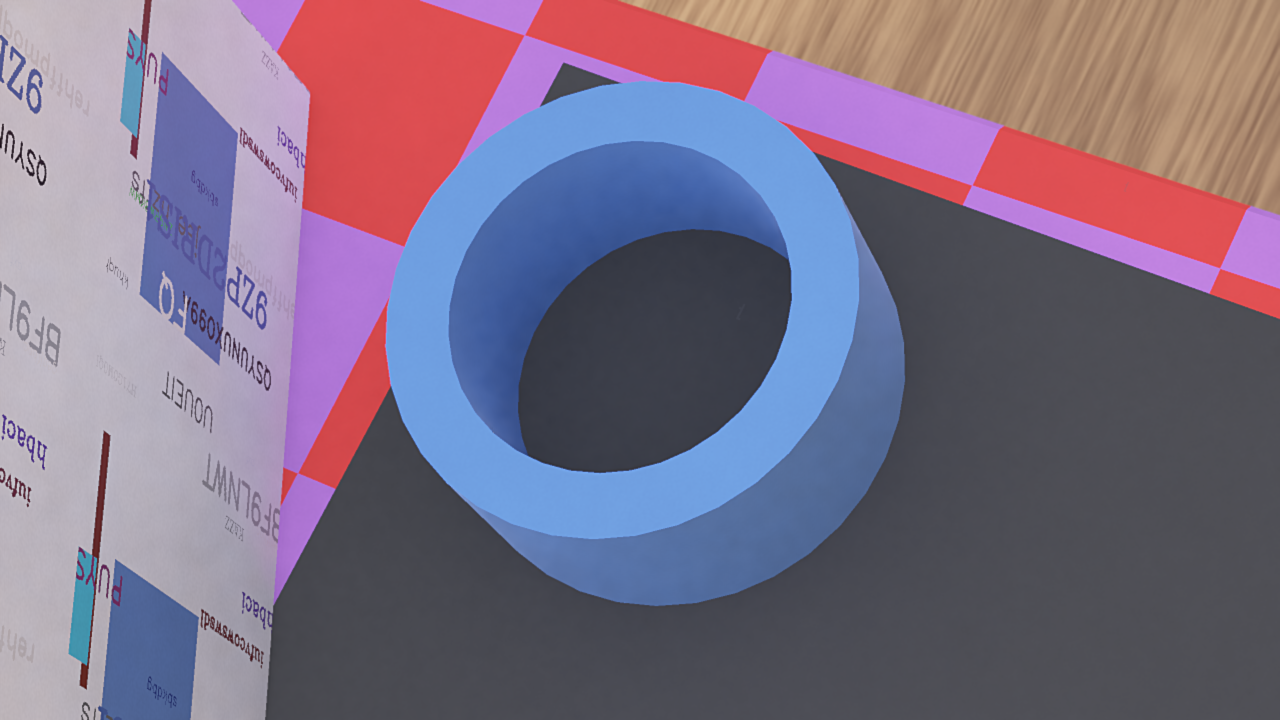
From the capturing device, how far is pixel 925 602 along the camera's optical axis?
647 mm

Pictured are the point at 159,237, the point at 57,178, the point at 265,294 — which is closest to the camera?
the point at 57,178

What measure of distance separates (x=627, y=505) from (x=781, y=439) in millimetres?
35

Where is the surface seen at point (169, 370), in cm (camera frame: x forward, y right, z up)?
(64.5, -10.1, -0.2)

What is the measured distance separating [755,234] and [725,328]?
0.88 inches

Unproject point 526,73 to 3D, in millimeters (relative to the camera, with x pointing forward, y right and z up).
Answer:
(724, -27, 69)

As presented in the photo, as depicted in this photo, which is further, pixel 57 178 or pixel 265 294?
pixel 265 294

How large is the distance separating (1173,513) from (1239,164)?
92.6 cm

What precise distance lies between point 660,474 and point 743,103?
0.09 meters

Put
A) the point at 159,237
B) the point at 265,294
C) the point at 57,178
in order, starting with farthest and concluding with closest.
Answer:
the point at 265,294 > the point at 159,237 > the point at 57,178

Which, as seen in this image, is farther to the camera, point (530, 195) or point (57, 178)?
point (530, 195)

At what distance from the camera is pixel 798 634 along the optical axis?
0.65 metres

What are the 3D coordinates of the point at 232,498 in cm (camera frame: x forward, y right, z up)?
(67.2, -9.1, -3.1)

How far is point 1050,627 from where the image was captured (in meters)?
0.64

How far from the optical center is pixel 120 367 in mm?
622

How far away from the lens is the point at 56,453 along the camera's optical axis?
591 mm

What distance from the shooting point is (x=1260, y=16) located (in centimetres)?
156.2

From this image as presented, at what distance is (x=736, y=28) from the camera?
64.83 inches

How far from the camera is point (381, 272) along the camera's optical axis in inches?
28.14

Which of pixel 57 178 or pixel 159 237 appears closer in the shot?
pixel 57 178

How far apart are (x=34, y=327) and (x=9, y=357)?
0.042 feet

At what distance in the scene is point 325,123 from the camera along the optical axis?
73.4 cm

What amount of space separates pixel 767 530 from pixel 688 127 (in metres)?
0.09
